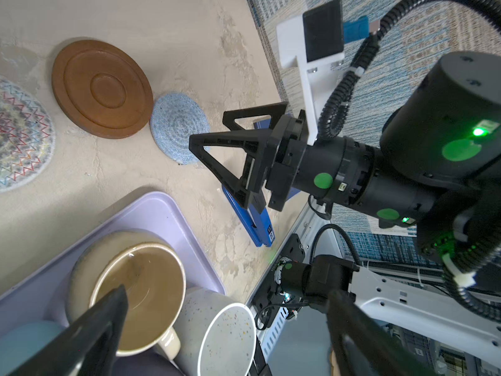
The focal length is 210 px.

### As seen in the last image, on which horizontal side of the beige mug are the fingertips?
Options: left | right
right

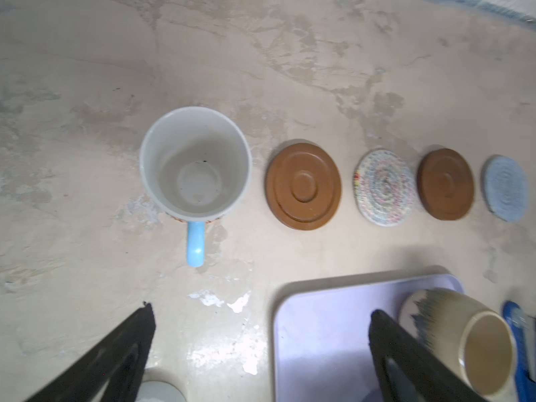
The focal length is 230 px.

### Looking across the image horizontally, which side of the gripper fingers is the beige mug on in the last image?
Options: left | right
right

